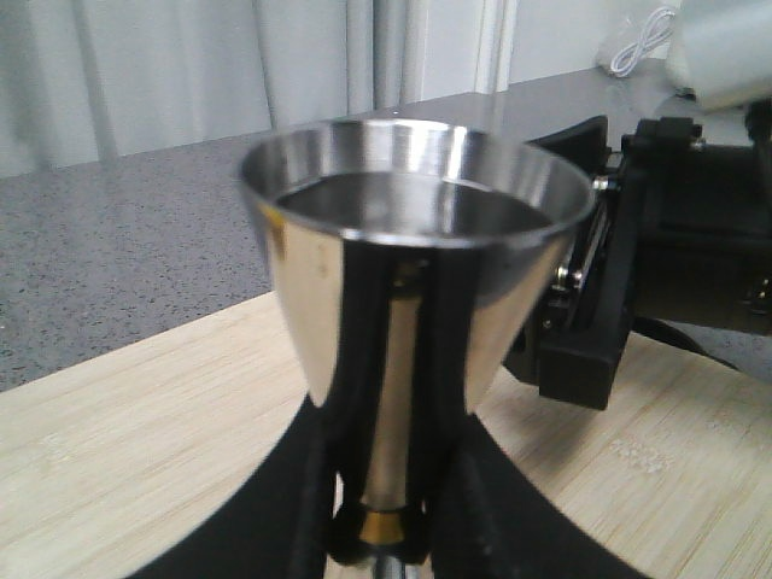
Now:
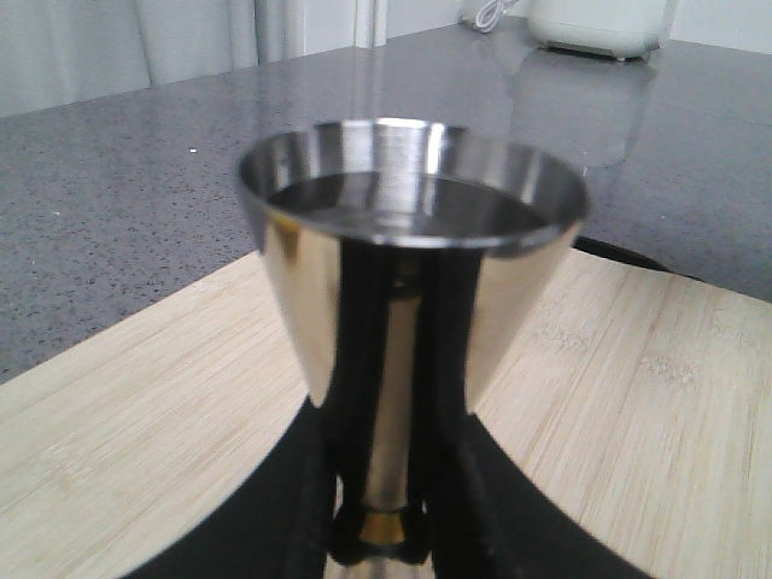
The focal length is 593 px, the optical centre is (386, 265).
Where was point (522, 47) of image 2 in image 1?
[658, 93]
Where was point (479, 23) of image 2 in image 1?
[614, 68]
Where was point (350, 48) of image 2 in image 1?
[469, 94]
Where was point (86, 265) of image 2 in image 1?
[153, 286]
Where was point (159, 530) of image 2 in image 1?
[98, 520]
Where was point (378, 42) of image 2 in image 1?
[499, 88]
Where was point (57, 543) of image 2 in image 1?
[21, 514]
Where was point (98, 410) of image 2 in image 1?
[96, 412]
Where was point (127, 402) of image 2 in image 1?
[120, 408]
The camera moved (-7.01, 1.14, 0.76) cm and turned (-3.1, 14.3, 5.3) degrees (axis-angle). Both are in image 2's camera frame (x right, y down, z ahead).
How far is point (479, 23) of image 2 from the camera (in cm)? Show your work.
Match in image 1: (614, 68)
Lens distortion: small
With the camera's turn undone = (614, 68) rotated by (3.1, -14.3, -5.3) degrees = (439, 31)
Shift in x = 439 − 479 = -40 px
Pixels from centre = 439 − 386 = 53 px
Depth = (focal length × move right − pixels from centre × move ahead) ÷ shift = (593 × (-7.01) − 53 × 0.76) ÷ (-40) = (-4156.93 − 40.28) ÷ (-40) = -4197.21 ÷ (-40) = 104.9 cm
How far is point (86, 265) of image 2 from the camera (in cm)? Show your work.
Match in image 1: (153, 286)
Lens distortion: small
With the camera's turn undone = (153, 286) rotated by (3.1, -14.3, -5.3) degrees = (-38, 287)
Shift in x = -38 − 86 = -124 px
Pixels from centre = -38 − 386 = -424 px
Depth = (focal length × move right − pixels from centre × move ahead) ÷ shift = (593 × (-7.01) − (-424) × 0.76) ÷ (-124) = (-4156.93 − (-322.24)) ÷ (-124) = -3834.69 ÷ (-124) = 30.9 cm
